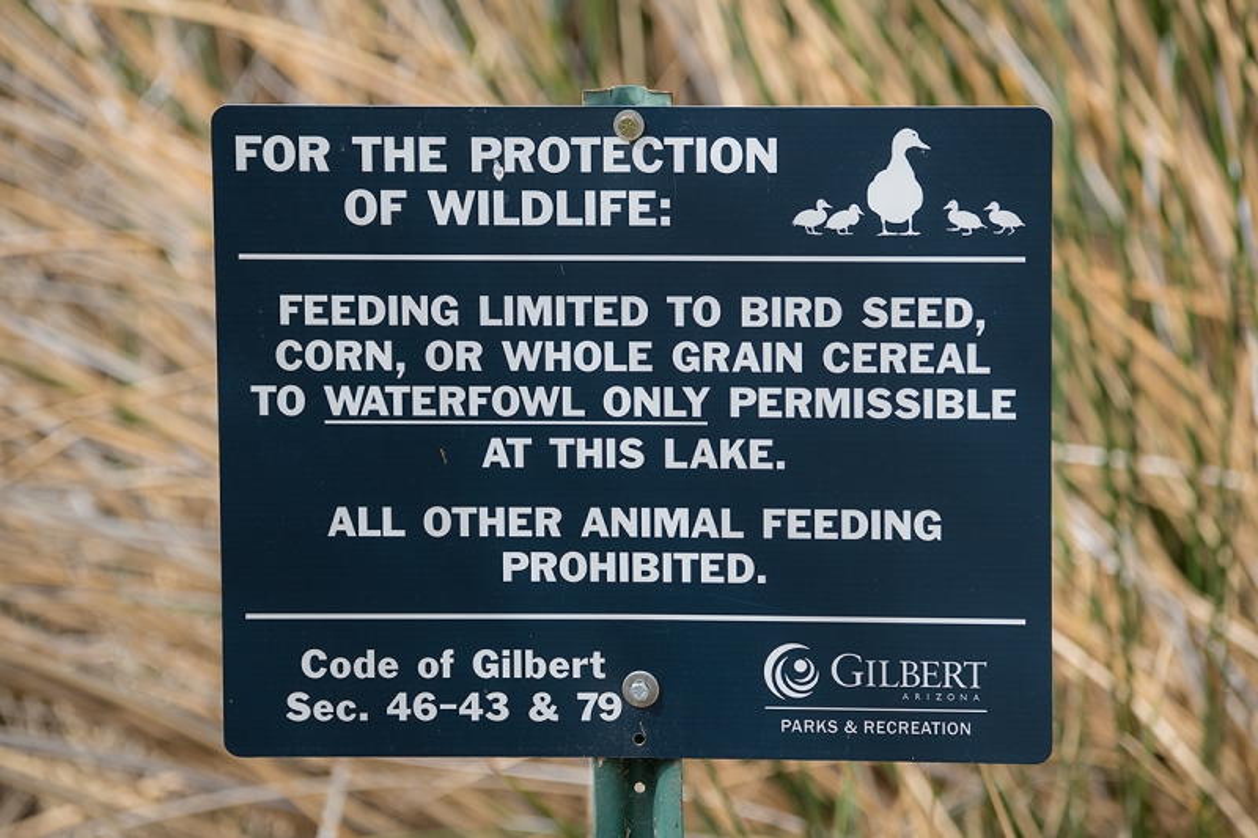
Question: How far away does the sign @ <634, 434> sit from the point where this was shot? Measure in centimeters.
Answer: 118.8 cm

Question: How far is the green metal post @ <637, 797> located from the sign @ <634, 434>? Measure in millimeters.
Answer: 215 mm

